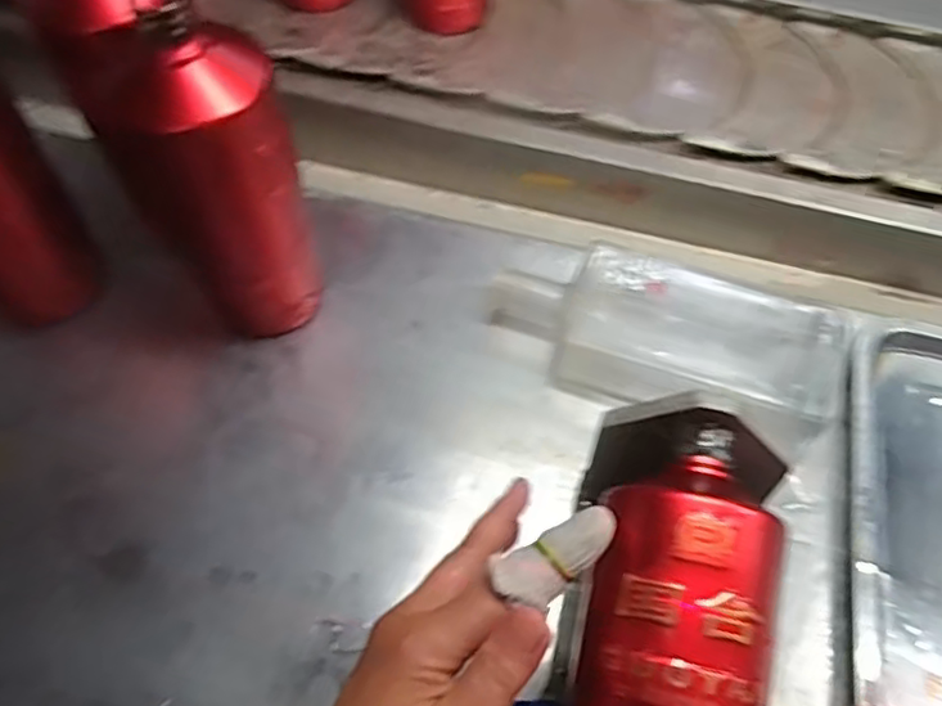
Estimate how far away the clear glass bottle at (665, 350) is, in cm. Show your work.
Edges: (489, 286), (839, 396)
Physical span: about 23.8 cm
Span in the image = sqrt((839 - 489)^2 + (396 - 286)^2) = 367 px
Focal length: about 750 px
Distance = focal length * physical span / span in the image = 750 * 23.8 / 367 = 48.6 cm
